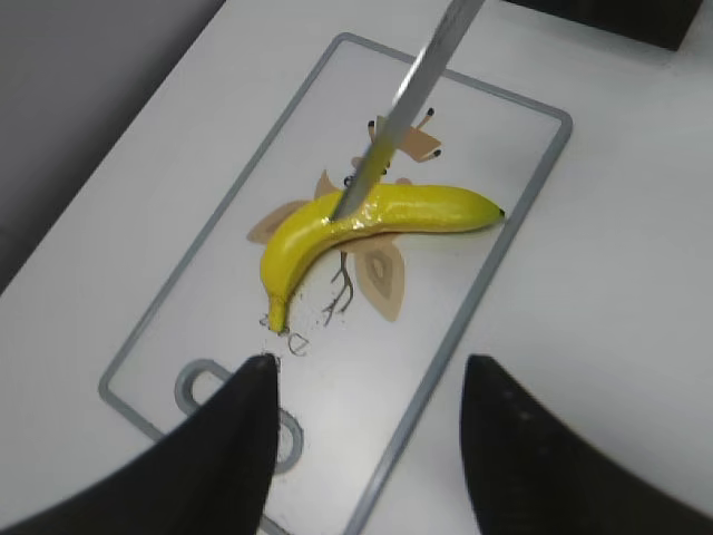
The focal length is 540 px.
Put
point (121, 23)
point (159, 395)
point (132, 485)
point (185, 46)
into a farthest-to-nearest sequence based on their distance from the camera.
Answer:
1. point (185, 46)
2. point (121, 23)
3. point (159, 395)
4. point (132, 485)

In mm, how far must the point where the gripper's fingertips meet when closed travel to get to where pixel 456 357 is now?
264

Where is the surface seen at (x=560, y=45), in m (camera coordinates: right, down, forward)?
(0.155, -0.158, 0.422)

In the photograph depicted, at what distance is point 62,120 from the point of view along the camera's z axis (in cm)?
49.6

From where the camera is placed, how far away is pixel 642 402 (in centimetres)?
33.9

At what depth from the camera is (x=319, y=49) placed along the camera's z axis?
47.4 cm

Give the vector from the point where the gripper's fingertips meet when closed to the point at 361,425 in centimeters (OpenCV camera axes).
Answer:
(-0.1, 8.5, 25.1)

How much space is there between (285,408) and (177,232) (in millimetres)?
173

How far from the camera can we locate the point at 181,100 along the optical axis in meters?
0.49

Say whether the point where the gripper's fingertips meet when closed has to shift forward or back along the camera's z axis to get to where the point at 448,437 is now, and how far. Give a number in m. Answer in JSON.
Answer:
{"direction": "forward", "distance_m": 0.239}

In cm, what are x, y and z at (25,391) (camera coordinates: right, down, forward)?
(-26.8, 11.2, 44.2)

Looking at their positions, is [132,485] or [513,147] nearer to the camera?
[132,485]

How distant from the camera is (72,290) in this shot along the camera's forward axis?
1.509ft

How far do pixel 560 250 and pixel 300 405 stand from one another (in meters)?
0.21

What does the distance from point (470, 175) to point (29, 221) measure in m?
0.40

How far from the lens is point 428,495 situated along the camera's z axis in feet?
1.15

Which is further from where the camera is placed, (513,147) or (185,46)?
(185,46)

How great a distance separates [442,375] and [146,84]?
40.8 cm

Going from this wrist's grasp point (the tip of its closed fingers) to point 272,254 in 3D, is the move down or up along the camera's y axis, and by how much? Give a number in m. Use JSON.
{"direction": "up", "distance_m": 0.031}

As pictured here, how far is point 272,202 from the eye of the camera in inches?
17.26

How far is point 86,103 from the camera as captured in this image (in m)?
0.51

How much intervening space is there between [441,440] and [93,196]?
0.36 m

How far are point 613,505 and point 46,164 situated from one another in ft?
1.79

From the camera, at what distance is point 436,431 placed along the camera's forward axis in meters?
0.36

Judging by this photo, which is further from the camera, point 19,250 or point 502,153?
point 19,250

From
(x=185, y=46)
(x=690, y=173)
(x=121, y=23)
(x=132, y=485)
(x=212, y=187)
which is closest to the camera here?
(x=132, y=485)

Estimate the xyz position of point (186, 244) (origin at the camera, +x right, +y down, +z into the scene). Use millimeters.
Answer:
(-140, -6, 446)
